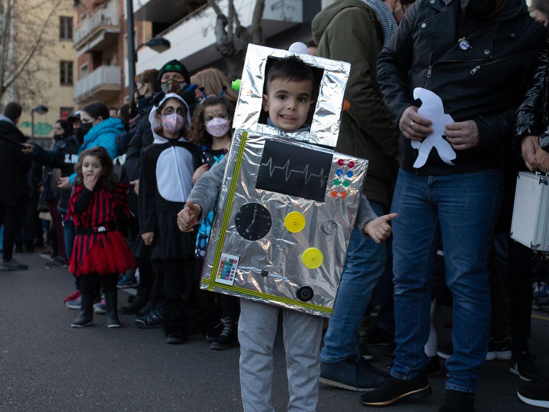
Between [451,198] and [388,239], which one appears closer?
[451,198]

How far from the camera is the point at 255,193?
128 inches

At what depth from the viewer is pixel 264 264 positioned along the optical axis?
325 cm

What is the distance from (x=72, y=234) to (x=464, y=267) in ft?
18.4

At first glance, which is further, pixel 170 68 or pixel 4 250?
pixel 4 250

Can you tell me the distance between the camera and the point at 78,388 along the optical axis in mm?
4331

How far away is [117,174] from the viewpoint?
7.74 metres

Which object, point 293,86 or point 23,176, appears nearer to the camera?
point 293,86

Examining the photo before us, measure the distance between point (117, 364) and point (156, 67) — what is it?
25171 millimetres

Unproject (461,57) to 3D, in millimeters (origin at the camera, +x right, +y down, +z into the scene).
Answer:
(895, -712, 3557)

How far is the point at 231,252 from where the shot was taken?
326 cm

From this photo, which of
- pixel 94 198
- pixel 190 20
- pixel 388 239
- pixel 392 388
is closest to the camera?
pixel 392 388

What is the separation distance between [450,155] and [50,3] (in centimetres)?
5767

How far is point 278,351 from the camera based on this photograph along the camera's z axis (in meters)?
5.11

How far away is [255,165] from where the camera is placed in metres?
3.25

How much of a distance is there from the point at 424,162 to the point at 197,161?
8.18ft

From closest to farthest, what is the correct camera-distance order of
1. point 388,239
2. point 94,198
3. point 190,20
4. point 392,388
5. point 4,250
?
point 392,388
point 388,239
point 94,198
point 4,250
point 190,20

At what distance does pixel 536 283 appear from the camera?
7246 millimetres

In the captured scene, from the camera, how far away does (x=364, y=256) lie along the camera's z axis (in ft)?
13.9

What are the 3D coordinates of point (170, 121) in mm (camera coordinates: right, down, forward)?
(-771, -629, 5673)

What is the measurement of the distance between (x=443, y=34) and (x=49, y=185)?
851 cm

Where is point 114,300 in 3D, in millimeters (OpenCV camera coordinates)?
(-1294, 769, 6238)

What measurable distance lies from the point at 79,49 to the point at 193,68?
1904cm
